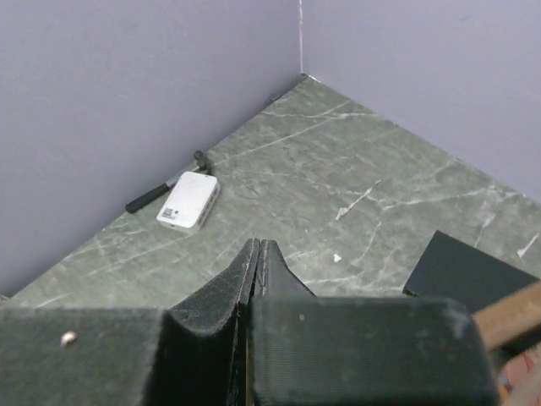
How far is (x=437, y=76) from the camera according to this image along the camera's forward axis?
54.3 centimetres

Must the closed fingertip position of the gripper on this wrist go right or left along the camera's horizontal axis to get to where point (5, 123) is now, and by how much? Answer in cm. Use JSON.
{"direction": "left", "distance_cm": 32.8}

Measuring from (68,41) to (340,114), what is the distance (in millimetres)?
454

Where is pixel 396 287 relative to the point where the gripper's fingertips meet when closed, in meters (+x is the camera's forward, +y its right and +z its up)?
(0.349, 0.175, -0.097)

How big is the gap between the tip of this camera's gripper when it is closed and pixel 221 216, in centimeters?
46.6

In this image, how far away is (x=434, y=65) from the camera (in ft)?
1.759

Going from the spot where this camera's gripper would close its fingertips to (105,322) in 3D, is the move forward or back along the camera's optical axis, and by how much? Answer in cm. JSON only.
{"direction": "back", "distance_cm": 11.6}

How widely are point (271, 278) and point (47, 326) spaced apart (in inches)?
2.70

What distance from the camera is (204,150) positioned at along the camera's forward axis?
723mm

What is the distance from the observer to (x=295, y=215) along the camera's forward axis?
1.927 feet

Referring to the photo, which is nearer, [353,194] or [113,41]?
[113,41]

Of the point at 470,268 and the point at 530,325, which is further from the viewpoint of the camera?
the point at 470,268

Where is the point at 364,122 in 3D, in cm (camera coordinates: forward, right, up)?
(67.5, 17.5, 14.9)

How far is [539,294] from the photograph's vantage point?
0.223 meters

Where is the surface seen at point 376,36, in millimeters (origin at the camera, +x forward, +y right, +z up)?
(588, 172, 269)

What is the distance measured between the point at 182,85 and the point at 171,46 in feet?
0.218

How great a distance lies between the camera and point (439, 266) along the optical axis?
1.576 feet

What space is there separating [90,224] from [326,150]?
431 millimetres

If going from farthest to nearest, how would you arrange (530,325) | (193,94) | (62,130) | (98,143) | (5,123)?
1. (193,94)
2. (98,143)
3. (62,130)
4. (5,123)
5. (530,325)

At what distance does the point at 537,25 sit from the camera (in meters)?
0.402

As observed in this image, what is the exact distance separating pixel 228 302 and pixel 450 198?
55.8 centimetres

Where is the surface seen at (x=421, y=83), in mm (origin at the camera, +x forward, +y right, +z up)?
(574, 239, 190)

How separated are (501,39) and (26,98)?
1.948 feet

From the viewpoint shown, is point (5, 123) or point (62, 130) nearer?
point (5, 123)

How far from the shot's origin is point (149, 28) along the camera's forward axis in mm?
515

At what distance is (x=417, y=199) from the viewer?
1.863 feet

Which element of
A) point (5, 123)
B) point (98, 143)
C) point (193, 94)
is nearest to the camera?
point (5, 123)
